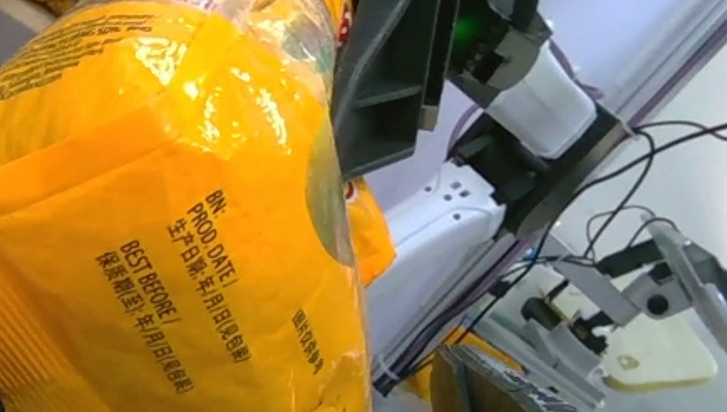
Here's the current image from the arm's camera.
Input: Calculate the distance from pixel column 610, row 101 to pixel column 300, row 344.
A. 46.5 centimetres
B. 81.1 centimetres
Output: B
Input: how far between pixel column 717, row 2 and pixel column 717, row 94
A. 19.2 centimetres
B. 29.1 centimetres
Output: A
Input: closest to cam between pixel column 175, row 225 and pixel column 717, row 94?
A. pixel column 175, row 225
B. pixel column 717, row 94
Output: A
